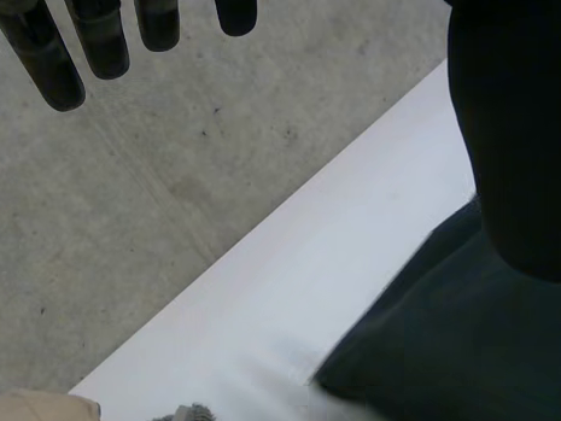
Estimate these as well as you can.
Input: Going by depth from the camera, is pixel (450, 222) the nearer one relative to pixel (296, 30)?
Output: yes
Input: Going by depth from the camera, is pixel (279, 74) the nearer one relative to pixel (130, 45)?
Output: no
Input: Going by depth from the camera, is pixel (193, 368) the nearer one relative to pixel (171, 140)?
Output: yes
Input: depth from camera for pixel (88, 94)
Output: 59.2 cm
Input: I want to know how far pixel (171, 140) is from pixel (193, 368).
Output: 33.2 cm
